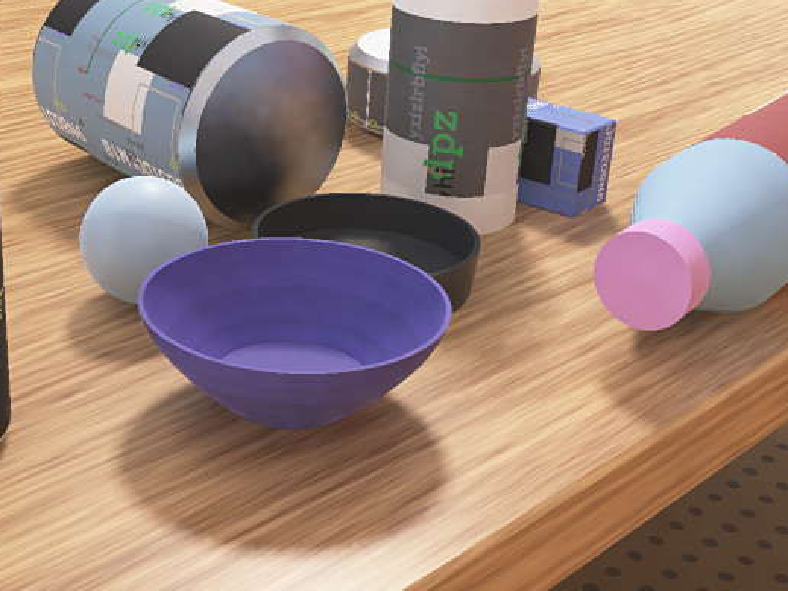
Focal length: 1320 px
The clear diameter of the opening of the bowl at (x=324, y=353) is 8.1cm.
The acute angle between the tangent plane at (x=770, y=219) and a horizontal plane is 61°.
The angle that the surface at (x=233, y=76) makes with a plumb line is 1°.
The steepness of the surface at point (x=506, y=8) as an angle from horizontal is 90°.
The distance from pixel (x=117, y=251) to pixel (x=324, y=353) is 7.0cm.
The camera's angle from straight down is 65°.
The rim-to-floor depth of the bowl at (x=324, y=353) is 2.5cm.
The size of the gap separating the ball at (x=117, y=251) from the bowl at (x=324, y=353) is 1.7cm.
